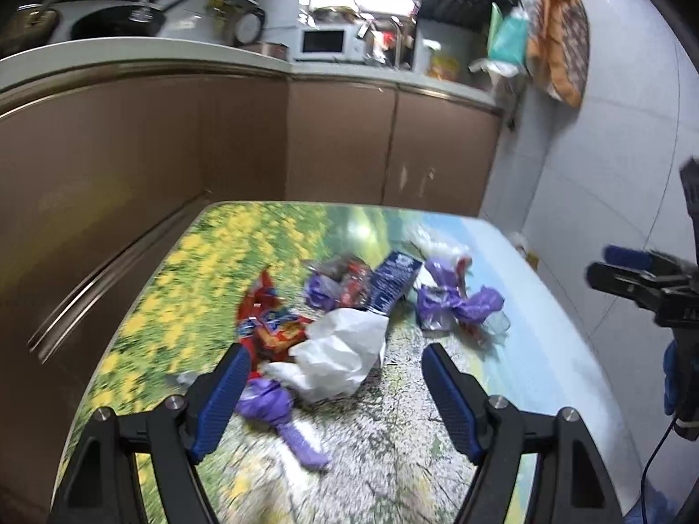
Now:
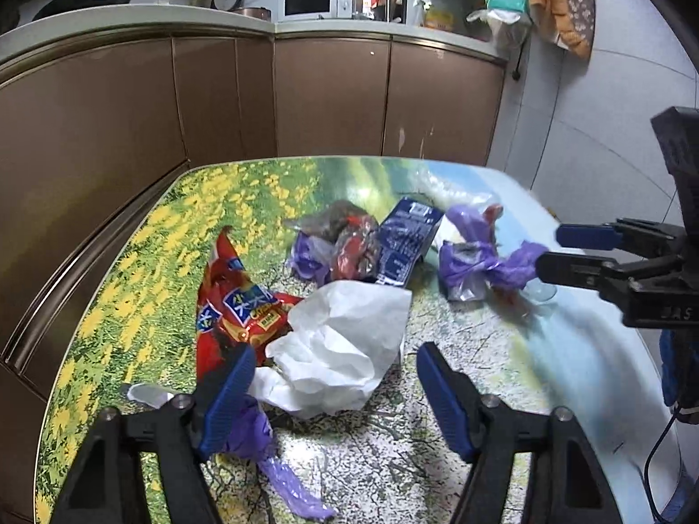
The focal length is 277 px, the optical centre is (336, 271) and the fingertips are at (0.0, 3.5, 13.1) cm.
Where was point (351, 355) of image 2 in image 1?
[348, 354]
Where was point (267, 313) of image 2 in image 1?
[290, 327]
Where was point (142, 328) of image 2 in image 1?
[184, 333]
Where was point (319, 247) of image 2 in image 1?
[328, 284]
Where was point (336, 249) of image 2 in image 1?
[341, 287]
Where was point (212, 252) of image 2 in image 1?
[252, 281]
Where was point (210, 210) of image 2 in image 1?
[236, 243]
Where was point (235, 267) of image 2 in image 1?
[271, 294]
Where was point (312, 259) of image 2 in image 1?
[322, 292]
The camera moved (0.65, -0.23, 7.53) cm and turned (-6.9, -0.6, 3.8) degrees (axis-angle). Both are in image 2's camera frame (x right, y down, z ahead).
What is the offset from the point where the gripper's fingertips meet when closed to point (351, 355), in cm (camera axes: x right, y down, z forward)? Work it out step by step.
Match in image 1: (348, 354)
Lens distortion: small
Without the rotation = (348, 354) rotated by (6.9, 0.6, -3.8) degrees = (355, 318)
Parallax in y = 318 - 355 = -37 px
Pixels from centre = 318 - 271 = 47 px
Depth = (focal length * move down - pixels from centre * move ahead) / parallax = (277 * (-0.23) - 47 * 7.53) / (-37) = (-63.71 - 353.91) / (-37) = -417.62 / (-37) = 11.3 cm
Right of the camera: about 0.6 cm
Down from the camera: about 3.6 cm
From the fingertips = (right, down, depth) - fingertips = (0.6, 3.6, 11.3) - (0.0, 3.5, 13.1) = (0.6, 0.1, -1.8) cm
Is that point where the fingertips would close? yes
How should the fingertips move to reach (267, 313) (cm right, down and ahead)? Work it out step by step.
Match in image 1: (290, 327)
Lens distortion: small
Without the rotation = (290, 327) rotated by (6.9, 0.6, -3.8) degrees = (296, 296)
Parallax in x = 296 - 267 = 29 px
Pixels from centre = 296 - 336 = -40 px
Depth = (focal length * move right - pixels from centre * move ahead) / parallax = (277 * 0.65 - (-40) * 7.53) / 29 = (180.05 - (-301.2)) / 29 = 481.25 / 29 = 16.6 cm
Right of the camera: about -4.3 cm
Down from the camera: about 2.6 cm
From the fingertips = (right, down, depth) - fingertips = (-4.3, 2.6, 16.6) - (0.0, 3.5, 13.1) = (-4.3, -0.9, 3.5) cm
Is that point where the fingertips would close? no
